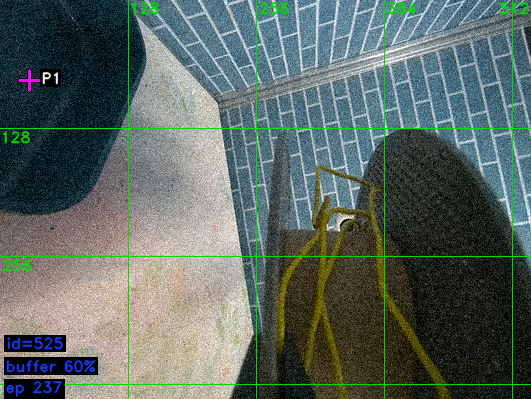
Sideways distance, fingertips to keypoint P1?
Close to 20.3 cm left.
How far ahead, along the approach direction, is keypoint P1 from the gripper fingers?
It's 17.1 cm.
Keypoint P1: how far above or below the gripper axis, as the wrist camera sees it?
Target offset 8.4 cm up.
